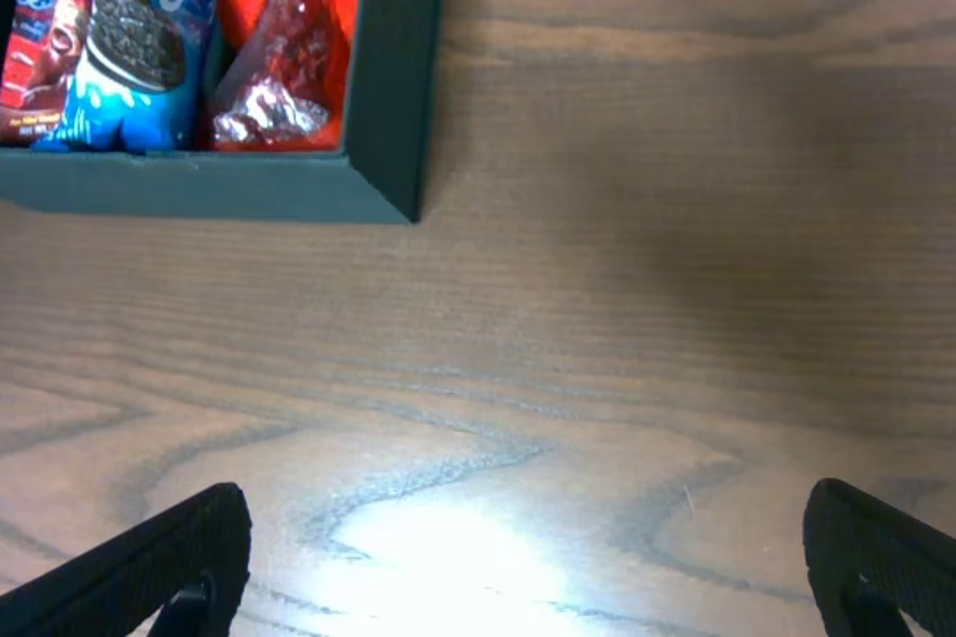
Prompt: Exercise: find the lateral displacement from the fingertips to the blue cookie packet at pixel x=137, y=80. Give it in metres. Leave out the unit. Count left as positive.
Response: 0.15

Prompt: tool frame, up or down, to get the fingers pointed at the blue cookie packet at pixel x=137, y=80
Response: up

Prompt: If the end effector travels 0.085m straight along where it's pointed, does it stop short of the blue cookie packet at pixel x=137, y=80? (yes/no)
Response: yes

